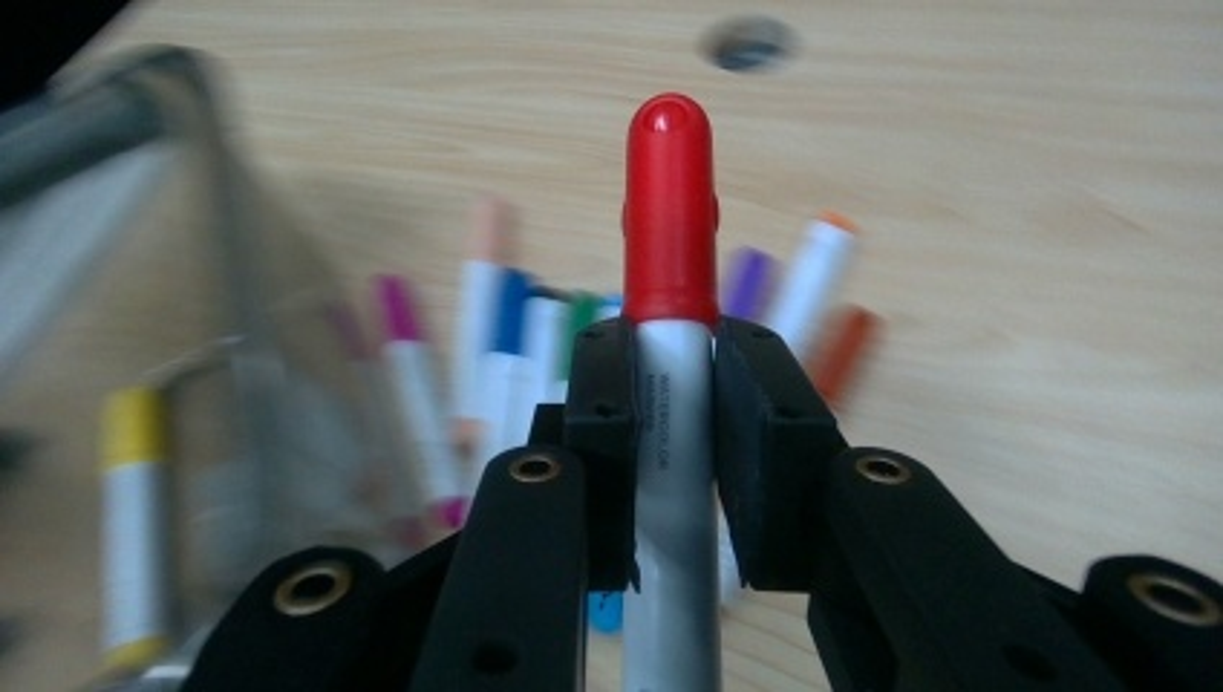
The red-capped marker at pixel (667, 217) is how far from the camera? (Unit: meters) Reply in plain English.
The depth of the red-capped marker at pixel (667, 217) is 0.113 meters.
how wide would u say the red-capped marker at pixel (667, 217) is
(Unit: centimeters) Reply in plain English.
Edge to edge, the red-capped marker at pixel (667, 217) spans 1.8 centimeters.
